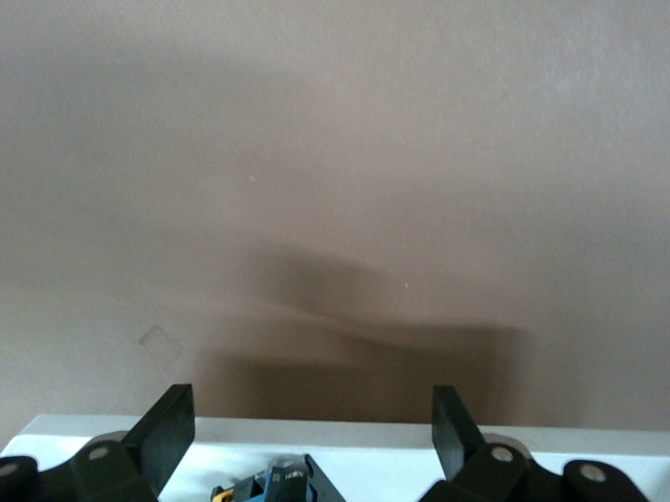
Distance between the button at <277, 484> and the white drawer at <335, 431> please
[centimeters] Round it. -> 3
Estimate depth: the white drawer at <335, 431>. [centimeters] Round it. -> 17
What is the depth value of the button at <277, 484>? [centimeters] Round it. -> 17
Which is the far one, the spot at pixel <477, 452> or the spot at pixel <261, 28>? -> spot at pixel <261, 28>
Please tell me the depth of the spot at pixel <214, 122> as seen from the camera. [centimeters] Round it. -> 19
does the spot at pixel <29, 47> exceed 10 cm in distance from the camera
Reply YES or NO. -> YES
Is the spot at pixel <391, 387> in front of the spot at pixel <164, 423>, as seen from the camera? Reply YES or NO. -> NO
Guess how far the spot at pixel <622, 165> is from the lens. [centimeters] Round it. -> 18
